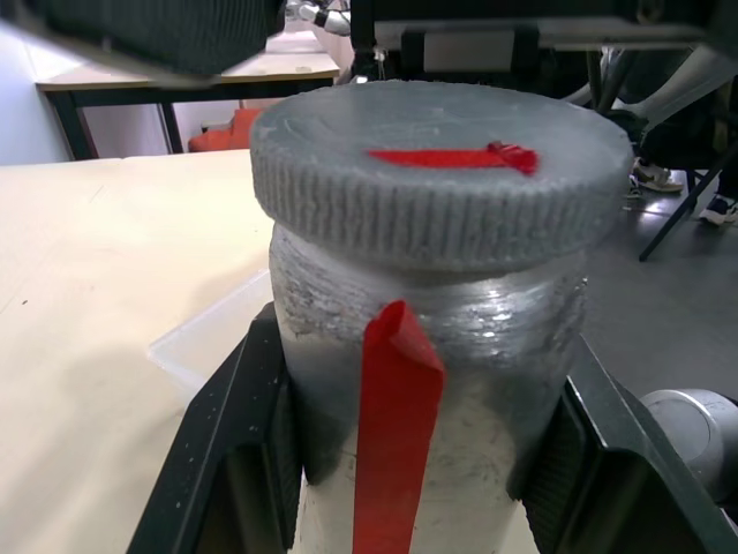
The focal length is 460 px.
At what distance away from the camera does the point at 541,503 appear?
70 millimetres

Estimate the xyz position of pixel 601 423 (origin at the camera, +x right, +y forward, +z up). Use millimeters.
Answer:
(31, 60, -20)

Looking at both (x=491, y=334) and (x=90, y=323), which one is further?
(x=90, y=323)

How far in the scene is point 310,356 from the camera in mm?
62

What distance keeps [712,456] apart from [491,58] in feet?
1.127

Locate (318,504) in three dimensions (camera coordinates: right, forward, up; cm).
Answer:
(-0.9, 7.6, -3.9)

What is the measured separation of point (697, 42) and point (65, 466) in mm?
299

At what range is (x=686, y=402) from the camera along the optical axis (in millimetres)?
325

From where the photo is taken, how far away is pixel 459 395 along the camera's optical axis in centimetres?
5.7

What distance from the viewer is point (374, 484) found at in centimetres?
6.3

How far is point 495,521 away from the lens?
2.84 inches

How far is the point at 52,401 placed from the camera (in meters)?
0.270

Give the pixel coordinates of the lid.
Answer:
(442, 167)

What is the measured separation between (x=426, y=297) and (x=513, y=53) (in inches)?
2.33

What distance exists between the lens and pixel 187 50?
78 mm

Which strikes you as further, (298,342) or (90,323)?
(90,323)

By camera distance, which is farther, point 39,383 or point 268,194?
point 39,383

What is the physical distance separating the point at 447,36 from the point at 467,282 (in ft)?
0.191
